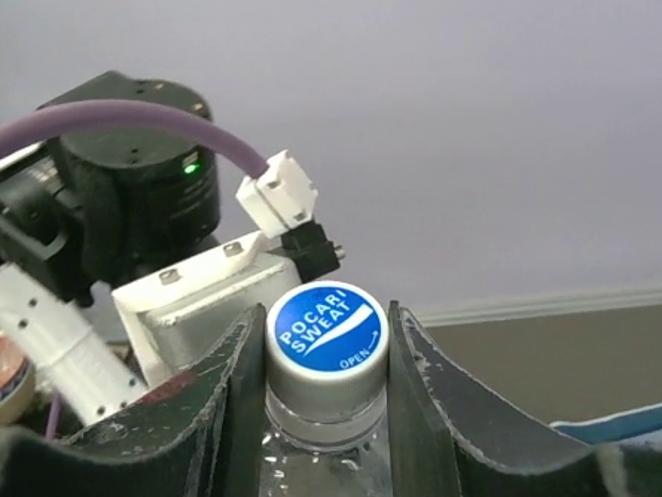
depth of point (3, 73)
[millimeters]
659 mm.
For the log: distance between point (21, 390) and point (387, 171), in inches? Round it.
20 in.
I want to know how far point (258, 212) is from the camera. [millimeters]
169 mm.
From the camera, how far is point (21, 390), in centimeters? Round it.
70 cm.
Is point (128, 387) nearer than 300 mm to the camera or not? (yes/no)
No.
